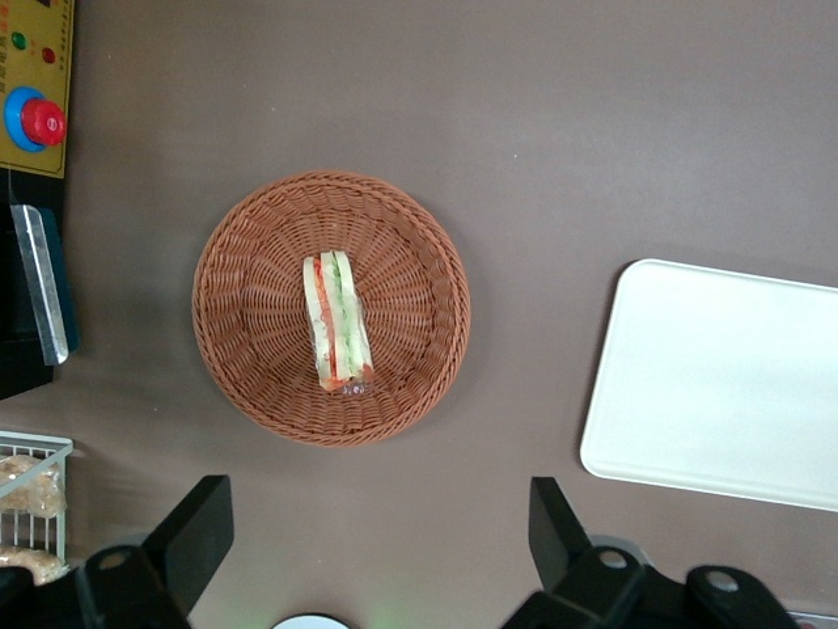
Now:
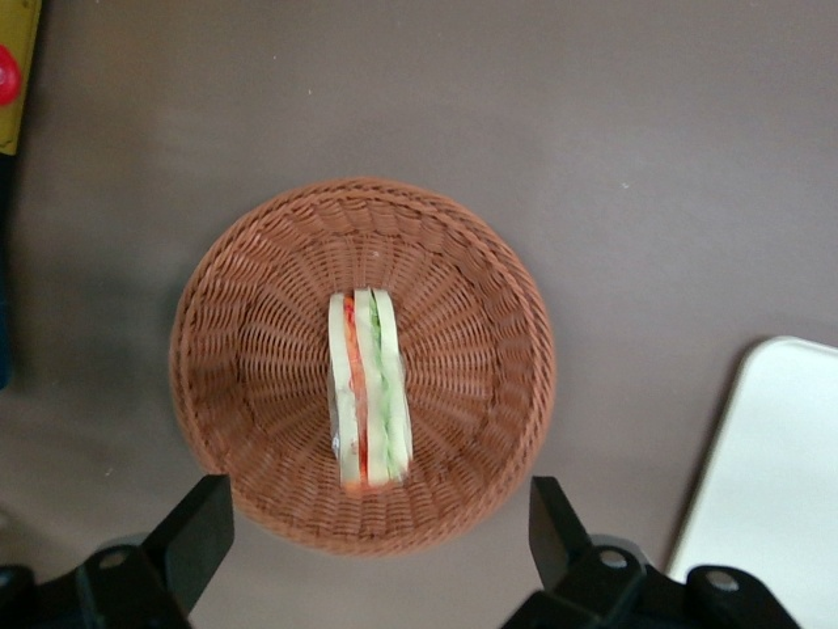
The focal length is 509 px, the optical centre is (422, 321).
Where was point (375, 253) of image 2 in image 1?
[333, 224]
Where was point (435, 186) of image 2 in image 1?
[373, 170]
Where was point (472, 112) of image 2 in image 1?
[394, 112]
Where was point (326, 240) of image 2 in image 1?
[297, 218]
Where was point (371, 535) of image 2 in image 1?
[351, 429]
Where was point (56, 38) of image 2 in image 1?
[83, 88]
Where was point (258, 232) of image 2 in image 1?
[246, 217]
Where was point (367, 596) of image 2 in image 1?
[357, 484]
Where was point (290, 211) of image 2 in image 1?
[267, 200]
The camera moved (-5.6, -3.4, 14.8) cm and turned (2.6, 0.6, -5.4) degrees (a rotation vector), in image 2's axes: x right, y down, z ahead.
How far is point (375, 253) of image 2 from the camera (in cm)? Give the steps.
In image 1: (333, 224)
Lens distortion: small
With the camera's turn undone = (333, 224) rotated by (-2.6, -0.6, 5.4) degrees = (337, 239)
Disparity in x = 337 − 375 = -38 px
Pixels from centre = 337 − 422 = -85 px
Depth = (focal length × move right − pixels from centre × move ahead) ÷ disparity = (509 × (-5.6) − (-85) × 14.8) ÷ (-38) = (-2850.4 − (-1258)) ÷ (-38) = -1592.4 ÷ (-38) = 41.9 cm
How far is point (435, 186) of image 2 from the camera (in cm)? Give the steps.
In image 1: (373, 170)
Lens distortion: small
With the camera's turn undone = (373, 170) rotated by (-2.6, -0.6, 5.4) degrees = (381, 191)
Disparity in x = 381 − 435 = -54 px
Pixels from centre = 381 − 422 = -41 px
Depth = (focal length × move right − pixels from centre × move ahead) ÷ disparity = (509 × (-5.6) − (-41) × 14.8) ÷ (-54) = (-2850.4 − (-606.8)) ÷ (-54) = -2243.6 ÷ (-54) = 41.5 cm
